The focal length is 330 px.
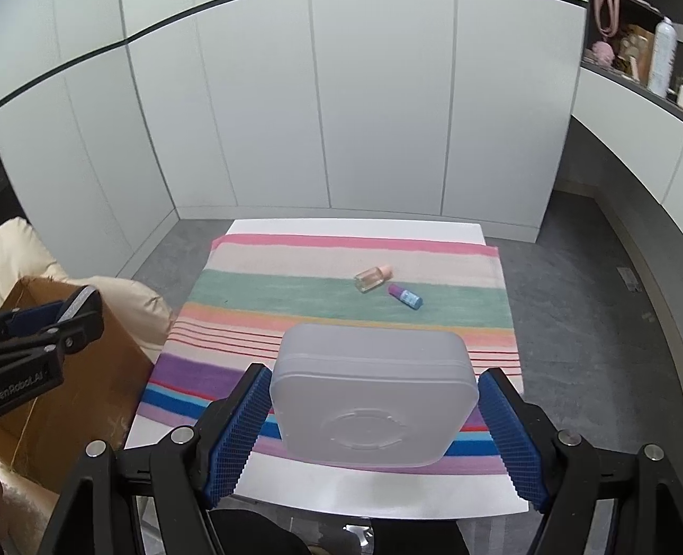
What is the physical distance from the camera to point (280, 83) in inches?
41.22

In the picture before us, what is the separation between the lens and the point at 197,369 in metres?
0.452

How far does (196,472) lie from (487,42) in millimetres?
1173

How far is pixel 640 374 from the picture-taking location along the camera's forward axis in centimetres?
73.6

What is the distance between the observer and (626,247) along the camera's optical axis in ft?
3.821

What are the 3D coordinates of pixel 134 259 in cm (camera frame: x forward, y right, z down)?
(136.6, -101.7, -9.0)

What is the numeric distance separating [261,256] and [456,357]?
0.563 m

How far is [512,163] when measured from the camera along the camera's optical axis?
104.7cm

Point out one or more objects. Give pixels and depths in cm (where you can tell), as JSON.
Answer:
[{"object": "small peach-capped bottle", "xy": [373, 277], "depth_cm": 54.3}, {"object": "frosted white plastic box", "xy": [371, 389], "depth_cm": 9.8}, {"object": "open cardboard box", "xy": [54, 400]}]

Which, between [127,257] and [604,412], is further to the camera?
[127,257]

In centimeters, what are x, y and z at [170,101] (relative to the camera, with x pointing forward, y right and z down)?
(116.4, -78.1, -78.0)

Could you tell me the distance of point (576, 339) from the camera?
0.895 m

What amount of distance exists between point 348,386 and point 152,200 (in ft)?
5.600

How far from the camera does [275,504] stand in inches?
12.32

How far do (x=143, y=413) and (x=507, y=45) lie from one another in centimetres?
130.3

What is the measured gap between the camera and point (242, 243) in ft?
2.167

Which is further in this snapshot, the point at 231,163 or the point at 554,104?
the point at 231,163

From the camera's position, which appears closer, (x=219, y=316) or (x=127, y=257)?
(x=219, y=316)
